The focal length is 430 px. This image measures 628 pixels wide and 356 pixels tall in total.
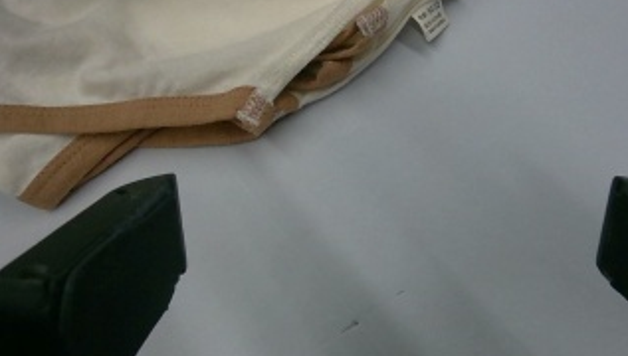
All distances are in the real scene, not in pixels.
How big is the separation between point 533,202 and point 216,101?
117 millimetres

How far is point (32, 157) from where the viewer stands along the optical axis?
0.597 feet

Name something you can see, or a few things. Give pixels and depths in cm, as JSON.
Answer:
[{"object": "small white label", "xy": [430, 18], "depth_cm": 17.4}]

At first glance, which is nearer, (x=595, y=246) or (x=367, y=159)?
(x=595, y=246)

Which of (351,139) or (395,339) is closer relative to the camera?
(395,339)

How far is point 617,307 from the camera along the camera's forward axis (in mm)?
124

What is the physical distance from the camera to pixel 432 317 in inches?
5.25

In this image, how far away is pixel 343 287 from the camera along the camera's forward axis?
142mm

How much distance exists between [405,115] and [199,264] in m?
0.093

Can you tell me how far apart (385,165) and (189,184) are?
2.96 inches

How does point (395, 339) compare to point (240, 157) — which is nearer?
point (395, 339)

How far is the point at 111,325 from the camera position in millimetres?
68

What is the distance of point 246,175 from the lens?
0.167 metres

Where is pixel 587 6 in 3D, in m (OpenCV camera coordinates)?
(0.117, -0.073, 0.171)

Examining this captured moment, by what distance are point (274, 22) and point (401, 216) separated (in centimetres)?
10.6

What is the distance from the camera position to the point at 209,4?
0.204 m

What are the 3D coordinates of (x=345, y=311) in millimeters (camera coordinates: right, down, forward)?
(10, 43, 139)

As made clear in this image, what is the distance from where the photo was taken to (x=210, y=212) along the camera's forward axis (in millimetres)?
163
